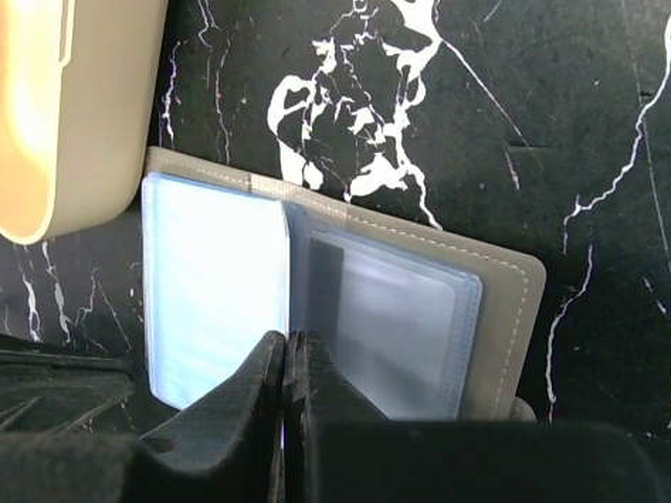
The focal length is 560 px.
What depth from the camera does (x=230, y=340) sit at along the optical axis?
20.2 cm

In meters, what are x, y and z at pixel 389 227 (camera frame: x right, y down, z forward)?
(0.015, -0.007, 0.162)

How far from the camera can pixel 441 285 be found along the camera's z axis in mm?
155

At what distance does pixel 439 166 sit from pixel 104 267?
0.178 metres

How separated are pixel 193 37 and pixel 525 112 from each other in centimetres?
11.6

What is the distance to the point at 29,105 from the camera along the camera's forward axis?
9.84 inches

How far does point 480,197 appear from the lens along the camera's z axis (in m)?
0.148

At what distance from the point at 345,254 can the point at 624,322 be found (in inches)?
3.03

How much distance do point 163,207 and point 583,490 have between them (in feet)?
0.618

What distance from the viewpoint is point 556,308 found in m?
0.143

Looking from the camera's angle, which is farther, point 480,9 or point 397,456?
point 480,9

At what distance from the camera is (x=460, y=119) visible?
146mm

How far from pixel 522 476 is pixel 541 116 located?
0.386 feet

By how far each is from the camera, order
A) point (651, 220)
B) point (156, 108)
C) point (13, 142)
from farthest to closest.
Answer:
point (13, 142) → point (156, 108) → point (651, 220)

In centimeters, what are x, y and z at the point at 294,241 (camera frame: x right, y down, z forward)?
(-1.3, -0.3, 18.0)

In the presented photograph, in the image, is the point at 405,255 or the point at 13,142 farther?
the point at 13,142

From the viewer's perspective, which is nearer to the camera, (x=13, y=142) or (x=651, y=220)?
(x=651, y=220)

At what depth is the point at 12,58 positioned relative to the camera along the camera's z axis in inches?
9.61

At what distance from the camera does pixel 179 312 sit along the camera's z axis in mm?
212

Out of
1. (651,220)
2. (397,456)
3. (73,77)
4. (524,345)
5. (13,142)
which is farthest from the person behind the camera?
(13,142)

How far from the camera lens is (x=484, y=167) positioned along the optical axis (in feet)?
0.476

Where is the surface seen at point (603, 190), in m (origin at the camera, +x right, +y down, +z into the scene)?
(0.062, -0.014, 0.130)
